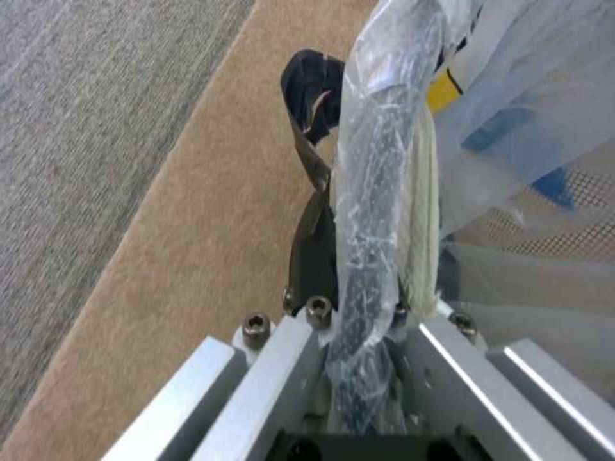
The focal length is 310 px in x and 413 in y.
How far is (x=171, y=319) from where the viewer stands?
33.6 cm

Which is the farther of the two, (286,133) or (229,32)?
(229,32)

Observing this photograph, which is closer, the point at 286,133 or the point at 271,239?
the point at 271,239

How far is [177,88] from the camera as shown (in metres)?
0.432

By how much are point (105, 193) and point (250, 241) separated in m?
0.191

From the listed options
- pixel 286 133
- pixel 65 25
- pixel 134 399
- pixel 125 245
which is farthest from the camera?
pixel 65 25

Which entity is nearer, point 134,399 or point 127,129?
point 134,399

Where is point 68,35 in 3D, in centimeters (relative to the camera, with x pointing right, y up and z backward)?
(-35.3, 21.9, -45.5)

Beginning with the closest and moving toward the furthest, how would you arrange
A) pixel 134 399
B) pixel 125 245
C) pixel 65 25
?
1. pixel 134 399
2. pixel 125 245
3. pixel 65 25

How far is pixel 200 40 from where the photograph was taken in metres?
0.458

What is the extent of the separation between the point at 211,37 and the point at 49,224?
0.283 m

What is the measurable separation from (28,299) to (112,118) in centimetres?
19.2

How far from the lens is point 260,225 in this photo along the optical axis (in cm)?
37.0

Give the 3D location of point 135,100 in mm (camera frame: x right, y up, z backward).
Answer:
(-237, 137, -425)

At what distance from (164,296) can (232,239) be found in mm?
87

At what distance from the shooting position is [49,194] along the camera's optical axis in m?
0.381

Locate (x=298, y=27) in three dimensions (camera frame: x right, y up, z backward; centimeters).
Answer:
(-1.4, 22.9, -46.1)

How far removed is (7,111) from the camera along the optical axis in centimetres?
41.5

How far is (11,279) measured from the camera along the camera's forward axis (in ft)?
1.145

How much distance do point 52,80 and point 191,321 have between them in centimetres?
34.1

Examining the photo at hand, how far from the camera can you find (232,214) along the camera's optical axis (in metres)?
0.373

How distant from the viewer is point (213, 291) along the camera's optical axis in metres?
0.346

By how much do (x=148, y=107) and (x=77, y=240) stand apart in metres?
0.156
